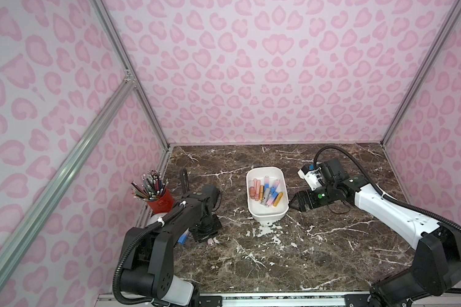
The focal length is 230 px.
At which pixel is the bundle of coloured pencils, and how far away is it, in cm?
(153, 185), 88.6 cm
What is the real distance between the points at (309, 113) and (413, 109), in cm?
46.9
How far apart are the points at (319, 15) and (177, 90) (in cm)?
65.7
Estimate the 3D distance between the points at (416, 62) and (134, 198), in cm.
123.5
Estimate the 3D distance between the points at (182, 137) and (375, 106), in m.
0.999
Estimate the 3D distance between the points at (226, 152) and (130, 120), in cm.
45.9
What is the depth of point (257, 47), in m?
0.905
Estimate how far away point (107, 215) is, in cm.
83.7
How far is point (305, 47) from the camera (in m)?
0.907
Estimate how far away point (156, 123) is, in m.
1.142
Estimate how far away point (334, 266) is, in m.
0.840
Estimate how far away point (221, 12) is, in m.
0.813
